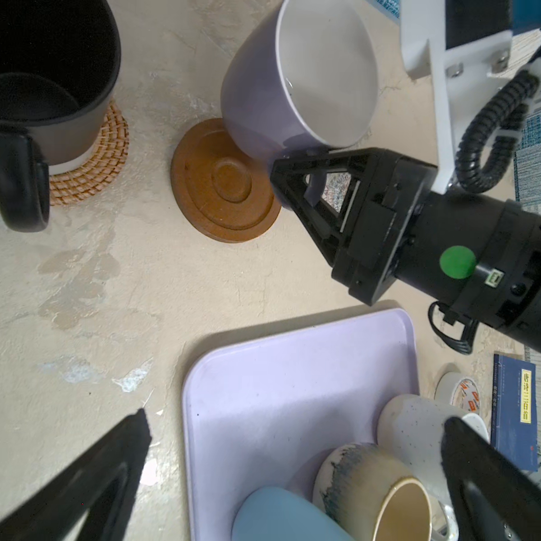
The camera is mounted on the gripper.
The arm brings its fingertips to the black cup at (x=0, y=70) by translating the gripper 187 mm left, 104 mm up and 168 mm forward.
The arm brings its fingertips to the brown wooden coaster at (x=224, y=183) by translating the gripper 61 mm left, 22 mm up and 223 mm forward.
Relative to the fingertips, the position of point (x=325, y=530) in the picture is lower.
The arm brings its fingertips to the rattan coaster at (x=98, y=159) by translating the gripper 145 mm left, 49 mm up and 178 mm forward.
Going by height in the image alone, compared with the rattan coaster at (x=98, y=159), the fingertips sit lower.
